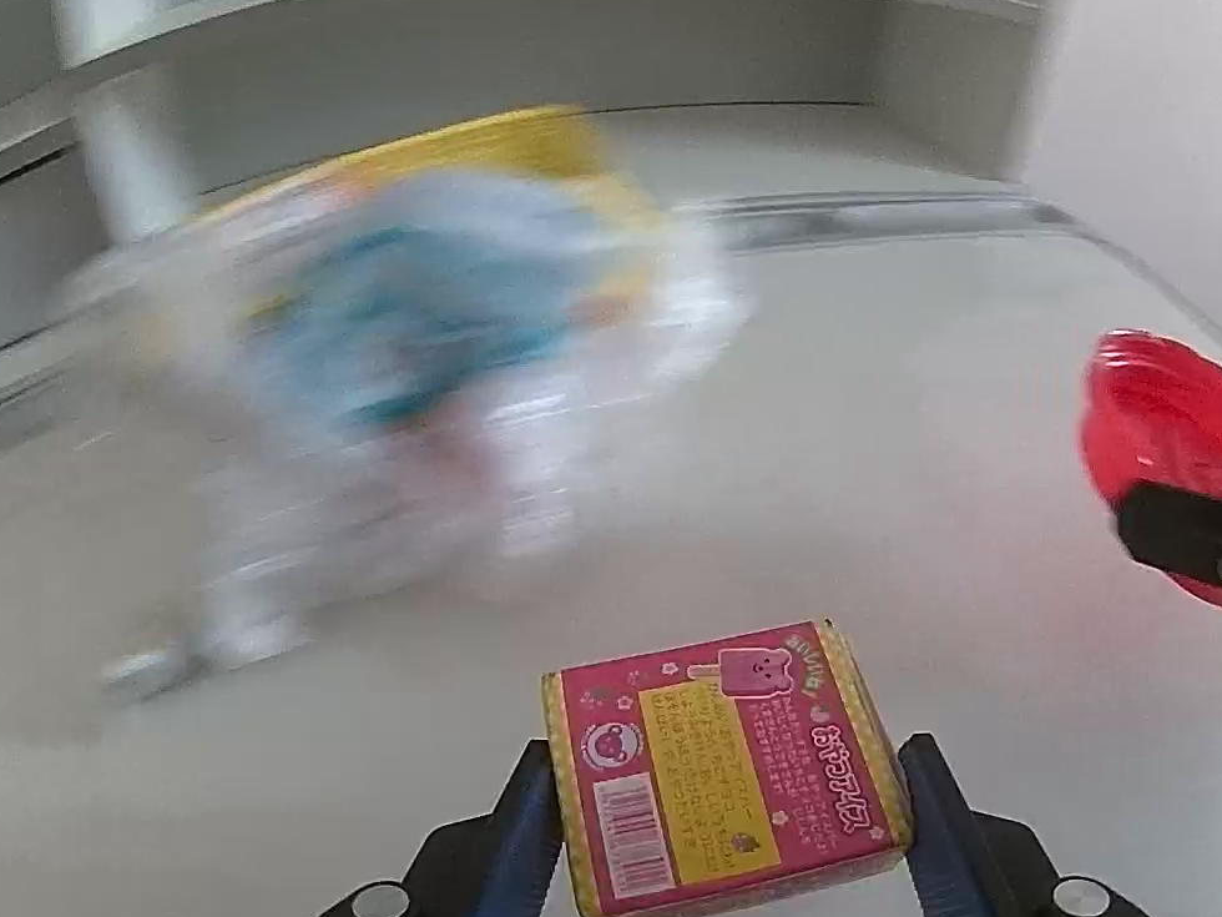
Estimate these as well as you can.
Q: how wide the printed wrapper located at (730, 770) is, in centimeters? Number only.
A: 4.9
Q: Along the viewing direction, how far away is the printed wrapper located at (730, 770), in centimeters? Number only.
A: 10.8
